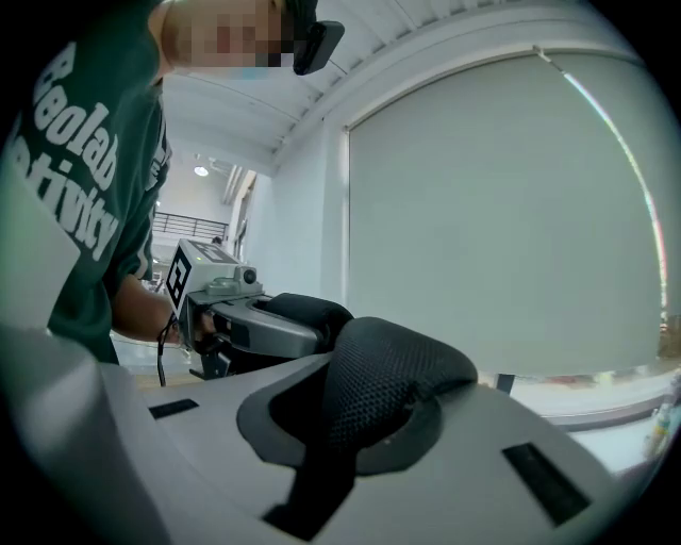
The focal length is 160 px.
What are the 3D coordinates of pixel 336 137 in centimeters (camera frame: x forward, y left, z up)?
(118.7, 7.0, 120.8)

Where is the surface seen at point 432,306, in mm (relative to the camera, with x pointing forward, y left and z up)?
(710, -424, -160)

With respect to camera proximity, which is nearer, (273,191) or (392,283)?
(392,283)

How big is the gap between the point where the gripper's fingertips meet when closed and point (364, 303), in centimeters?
91.0

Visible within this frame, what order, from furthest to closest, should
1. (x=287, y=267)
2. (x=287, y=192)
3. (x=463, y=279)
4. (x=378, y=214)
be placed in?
(x=287, y=192) → (x=287, y=267) → (x=378, y=214) → (x=463, y=279)

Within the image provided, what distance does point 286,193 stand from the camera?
153.9cm

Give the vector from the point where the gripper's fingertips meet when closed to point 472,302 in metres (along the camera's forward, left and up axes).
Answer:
(0.478, -0.566, -0.078)

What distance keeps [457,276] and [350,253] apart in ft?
2.245

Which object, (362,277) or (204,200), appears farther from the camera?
(204,200)

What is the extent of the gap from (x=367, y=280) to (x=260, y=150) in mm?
2244

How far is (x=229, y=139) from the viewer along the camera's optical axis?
1.397 m

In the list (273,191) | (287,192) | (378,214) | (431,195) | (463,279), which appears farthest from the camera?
(273,191)

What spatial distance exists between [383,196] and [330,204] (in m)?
0.369

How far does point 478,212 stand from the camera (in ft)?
1.914

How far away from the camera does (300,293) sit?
111.8cm

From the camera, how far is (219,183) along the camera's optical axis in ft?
17.279

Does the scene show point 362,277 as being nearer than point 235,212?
Yes

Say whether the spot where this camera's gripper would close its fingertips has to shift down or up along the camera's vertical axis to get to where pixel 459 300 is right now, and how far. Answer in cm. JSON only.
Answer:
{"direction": "down", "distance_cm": 7.3}

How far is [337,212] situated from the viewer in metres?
1.116

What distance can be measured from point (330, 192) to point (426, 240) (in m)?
0.739

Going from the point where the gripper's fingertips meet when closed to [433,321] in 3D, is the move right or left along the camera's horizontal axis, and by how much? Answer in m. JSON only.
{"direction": "right", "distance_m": 0.434}

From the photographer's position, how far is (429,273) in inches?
28.99

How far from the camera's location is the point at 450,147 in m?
0.659

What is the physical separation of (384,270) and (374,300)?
0.625 ft

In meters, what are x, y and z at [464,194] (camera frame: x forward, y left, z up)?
(0.626, -0.581, 0.381)

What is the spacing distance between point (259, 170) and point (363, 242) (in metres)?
1.936

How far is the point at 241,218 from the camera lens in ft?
17.294
